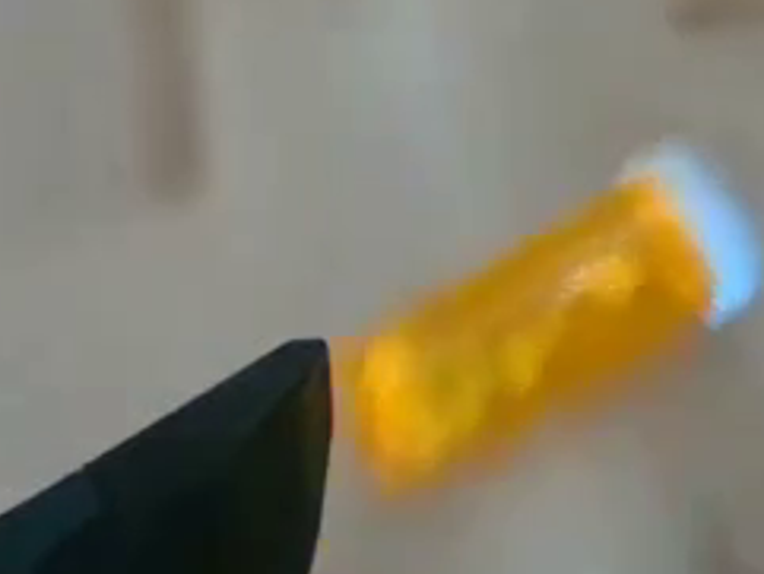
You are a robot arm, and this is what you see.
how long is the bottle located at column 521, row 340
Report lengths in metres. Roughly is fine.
0.07 metres

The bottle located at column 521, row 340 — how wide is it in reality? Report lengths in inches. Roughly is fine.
1 inch

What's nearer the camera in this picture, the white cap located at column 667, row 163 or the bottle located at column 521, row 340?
the bottle

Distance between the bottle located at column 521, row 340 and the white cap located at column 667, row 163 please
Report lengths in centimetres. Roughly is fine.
5 centimetres

